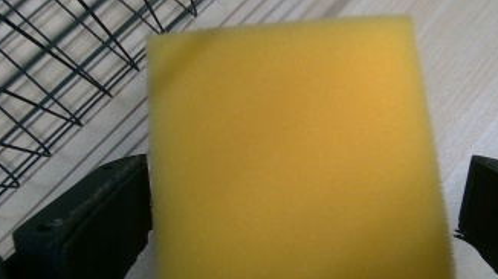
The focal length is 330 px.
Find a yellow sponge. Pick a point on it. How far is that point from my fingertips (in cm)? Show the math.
Where the fingertips would meet: pixel (304, 167), depth ≈ 11.4 cm
Yellow sponge: pixel (289, 176), depth ≈ 7.8 cm
Forward = object depth - fingertip depth = 7.8 - 11.4 = -3.6 cm
Right of the fingertips ≈ -0.7 cm
Down from the fingertips ≈ 0.0 cm
Distance = √(forward² + right² + down²) = √((-3.6)² + (-0.7)² + 0.0²) = 3.7 cm
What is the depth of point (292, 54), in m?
0.08
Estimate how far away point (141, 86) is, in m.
0.11
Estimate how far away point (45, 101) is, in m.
0.10
